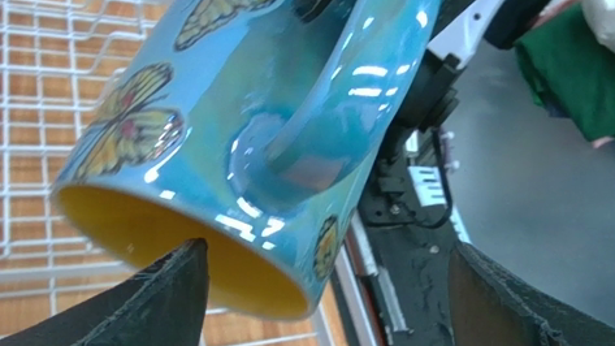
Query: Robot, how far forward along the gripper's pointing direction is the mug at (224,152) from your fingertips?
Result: Around 8 mm
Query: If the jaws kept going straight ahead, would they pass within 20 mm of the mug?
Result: No
